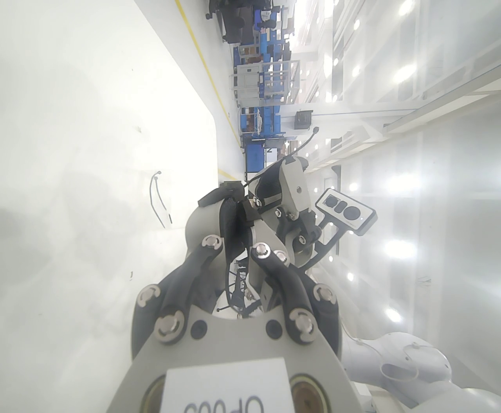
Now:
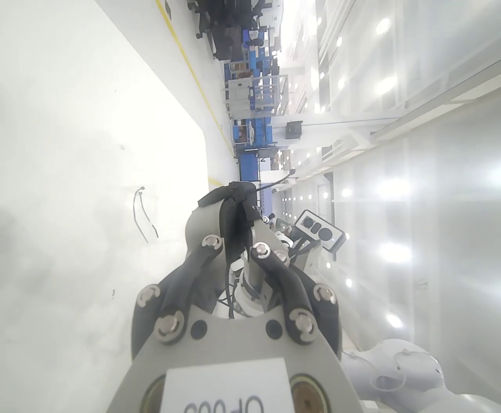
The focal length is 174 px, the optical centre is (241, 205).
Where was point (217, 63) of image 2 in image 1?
[226, 47]
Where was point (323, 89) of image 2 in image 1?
[336, 77]
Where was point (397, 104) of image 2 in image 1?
[414, 94]
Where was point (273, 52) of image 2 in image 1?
[285, 35]
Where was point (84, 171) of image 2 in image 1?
[104, 152]
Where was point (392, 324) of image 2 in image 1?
[391, 318]
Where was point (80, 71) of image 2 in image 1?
[98, 45]
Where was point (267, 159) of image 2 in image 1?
[274, 150]
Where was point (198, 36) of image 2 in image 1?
[207, 16]
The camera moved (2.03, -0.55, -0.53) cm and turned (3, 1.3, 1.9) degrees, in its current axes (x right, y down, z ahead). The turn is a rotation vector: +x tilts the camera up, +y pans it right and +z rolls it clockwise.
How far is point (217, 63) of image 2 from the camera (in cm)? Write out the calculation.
In image 1: (226, 47)
Lens distortion: small
Corrected for the turn = (226, 47) rotated by (-3, -1.3, -1.9) degrees = (218, 63)
Disparity in x = 218 − 217 = 1 px, too small to triangulate
Depth ≈ 403.0 cm
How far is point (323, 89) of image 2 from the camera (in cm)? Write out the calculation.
In image 1: (336, 77)
Lens distortion: small
Corrected for the turn = (336, 77) rotated by (-3, -1.3, -1.9) degrees = (324, 89)
Disparity in x = 324 − 323 = 1 px, too small to triangulate
Depth ≈ 542.1 cm
